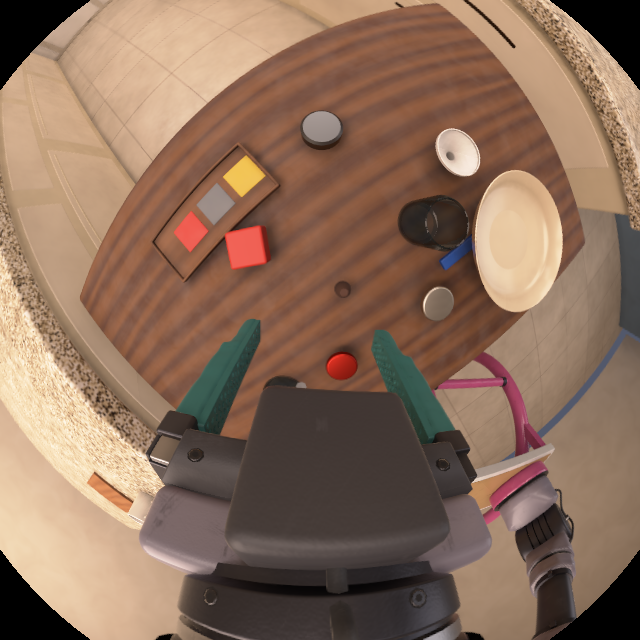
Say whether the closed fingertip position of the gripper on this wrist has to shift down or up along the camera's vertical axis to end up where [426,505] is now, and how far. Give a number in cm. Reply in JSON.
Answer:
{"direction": "down", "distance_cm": 1.6}

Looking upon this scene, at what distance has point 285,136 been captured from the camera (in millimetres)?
275

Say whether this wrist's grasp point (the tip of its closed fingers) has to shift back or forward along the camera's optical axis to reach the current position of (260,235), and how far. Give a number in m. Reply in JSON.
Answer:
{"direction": "forward", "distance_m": 0.133}

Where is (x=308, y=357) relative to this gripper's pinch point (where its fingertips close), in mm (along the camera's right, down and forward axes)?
(-18, 55, 244)

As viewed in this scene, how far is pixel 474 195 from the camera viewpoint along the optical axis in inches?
11.93

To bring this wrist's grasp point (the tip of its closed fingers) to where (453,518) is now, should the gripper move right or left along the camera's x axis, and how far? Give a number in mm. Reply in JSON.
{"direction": "right", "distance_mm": 33}

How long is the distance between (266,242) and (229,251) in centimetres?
5.5

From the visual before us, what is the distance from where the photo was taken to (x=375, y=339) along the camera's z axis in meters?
0.161

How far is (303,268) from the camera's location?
354 mm

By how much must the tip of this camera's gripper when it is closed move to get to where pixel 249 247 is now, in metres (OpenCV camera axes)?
(-0.095, -0.111, 0.138)

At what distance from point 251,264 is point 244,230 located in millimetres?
49

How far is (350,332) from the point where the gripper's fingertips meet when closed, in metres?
0.232

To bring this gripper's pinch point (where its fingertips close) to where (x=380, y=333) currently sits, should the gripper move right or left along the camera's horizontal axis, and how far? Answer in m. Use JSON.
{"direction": "right", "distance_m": 0.044}

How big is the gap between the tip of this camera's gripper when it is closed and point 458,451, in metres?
0.120

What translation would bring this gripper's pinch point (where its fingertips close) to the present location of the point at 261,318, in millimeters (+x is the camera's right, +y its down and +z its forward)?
(-95, -13, 215)

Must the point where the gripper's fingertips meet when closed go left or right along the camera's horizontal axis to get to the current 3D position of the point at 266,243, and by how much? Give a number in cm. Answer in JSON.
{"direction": "left", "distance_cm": 7.5}

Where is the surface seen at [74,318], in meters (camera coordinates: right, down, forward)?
(-0.636, -0.004, 0.378)

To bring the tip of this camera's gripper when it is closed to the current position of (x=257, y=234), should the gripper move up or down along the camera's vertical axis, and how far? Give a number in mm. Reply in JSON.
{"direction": "up", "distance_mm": 127}

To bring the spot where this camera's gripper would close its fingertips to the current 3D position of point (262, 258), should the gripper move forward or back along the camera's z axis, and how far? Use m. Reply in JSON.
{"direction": "forward", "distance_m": 0.144}

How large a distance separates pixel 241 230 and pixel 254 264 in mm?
52
